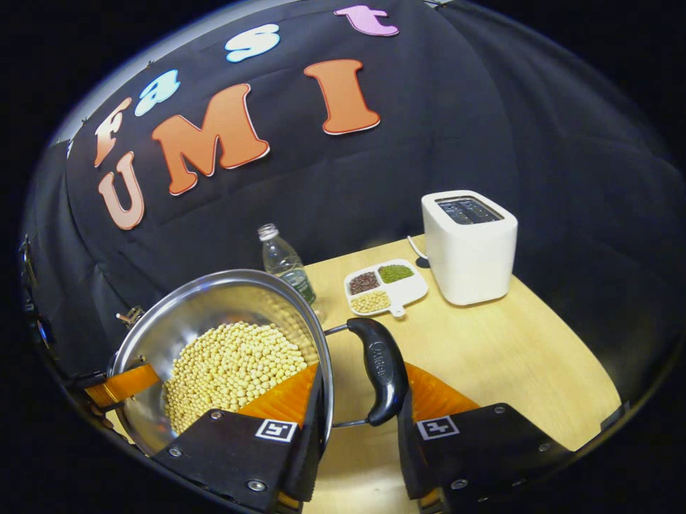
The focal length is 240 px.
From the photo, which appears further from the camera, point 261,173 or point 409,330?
point 261,173

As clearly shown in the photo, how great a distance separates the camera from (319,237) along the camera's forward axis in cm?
70.8

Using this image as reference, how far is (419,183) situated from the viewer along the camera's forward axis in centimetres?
63.2

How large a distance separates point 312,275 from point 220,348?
410 mm

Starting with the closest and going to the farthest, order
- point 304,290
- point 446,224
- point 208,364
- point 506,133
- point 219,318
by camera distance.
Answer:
1. point 208,364
2. point 219,318
3. point 446,224
4. point 304,290
5. point 506,133

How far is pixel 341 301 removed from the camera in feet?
1.528

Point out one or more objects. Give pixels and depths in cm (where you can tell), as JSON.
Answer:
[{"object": "wooden table", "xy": [509, 358], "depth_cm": 22.1}, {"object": "water bottle", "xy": [284, 264]}, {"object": "white toaster", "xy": [471, 246], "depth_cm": 28.4}, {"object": "pot", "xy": [209, 307], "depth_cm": 22.9}]

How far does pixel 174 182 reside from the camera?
52.5cm

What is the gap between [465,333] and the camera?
11.58 inches

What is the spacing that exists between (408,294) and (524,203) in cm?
56.9

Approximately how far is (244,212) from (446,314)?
61.3cm

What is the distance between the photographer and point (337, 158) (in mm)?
591

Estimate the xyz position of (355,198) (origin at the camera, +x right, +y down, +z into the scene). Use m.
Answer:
(0.036, -0.196, 0.651)

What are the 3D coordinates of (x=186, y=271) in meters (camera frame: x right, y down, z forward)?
(-0.588, 0.057, 0.710)

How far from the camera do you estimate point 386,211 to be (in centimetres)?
67.6

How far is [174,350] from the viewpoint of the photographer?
0.205m

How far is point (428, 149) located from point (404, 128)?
10.1cm

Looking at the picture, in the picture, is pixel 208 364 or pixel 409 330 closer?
pixel 208 364
